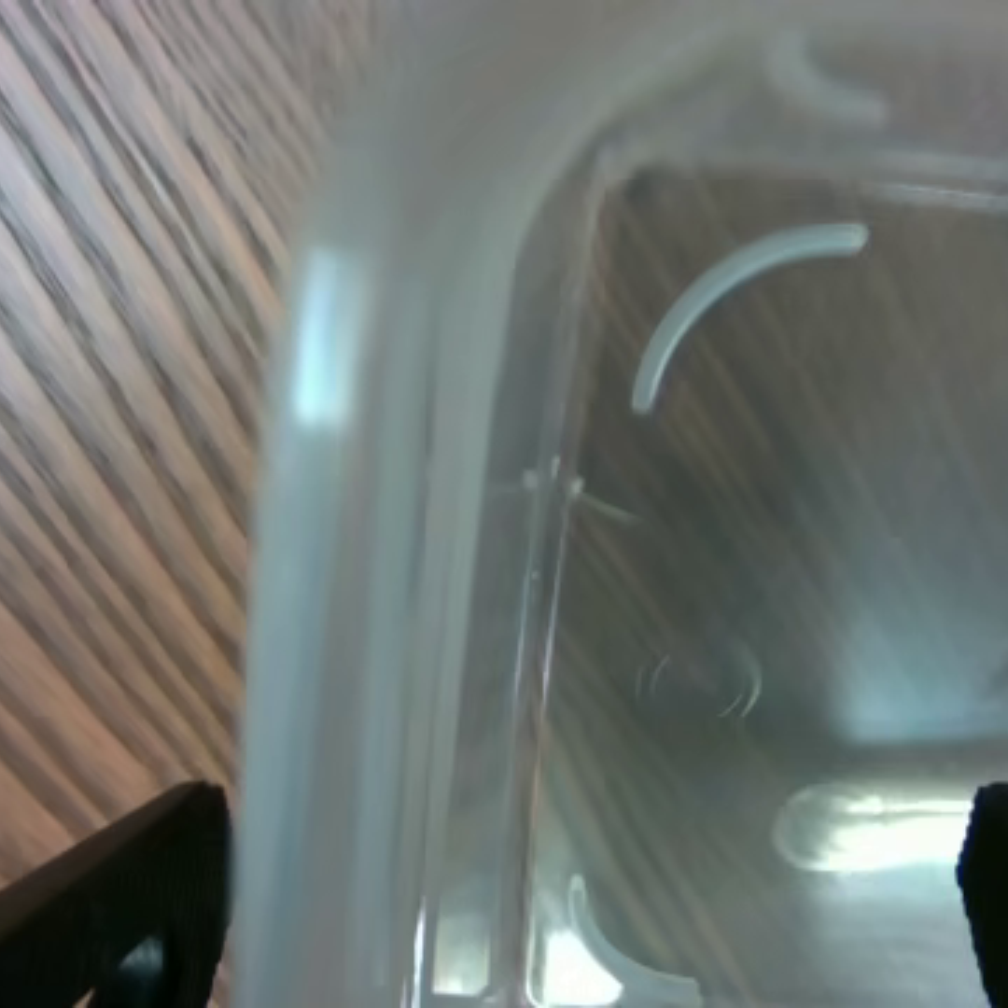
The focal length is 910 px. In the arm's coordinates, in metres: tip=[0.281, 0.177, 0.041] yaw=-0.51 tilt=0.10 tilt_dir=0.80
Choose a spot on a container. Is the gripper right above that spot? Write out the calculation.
Container: pixel (880, 452)
Where the gripper would land: (593, 601)
Error right in the picture ≈ 0.042 m
Error up in the picture ≈ 0.025 m
Picture right, in the arm's axes = (cos(yaw), sin(yaw)) = (cos(-0.51), sin(-0.51)) = (0.873, -0.488)
Picture up, in the arm's axes = (-sin(yaw), cos(yaw)) = (0.488, 0.873)
Move = error right × picture right + error up × picture up = 0.042 × (0.873, -0.488) + 0.025 × (0.488, 0.873) = (0.049, 0.001) m
Goal = tip + move = (0.281, 0.177) + (0.049, 0.001) = (0.330, 0.178) m
Length of the move = √(0.049² + 0.001²) = 0.049 m
Lined up (within 0.02 m)? 0.049 ≥ 0.02, so no
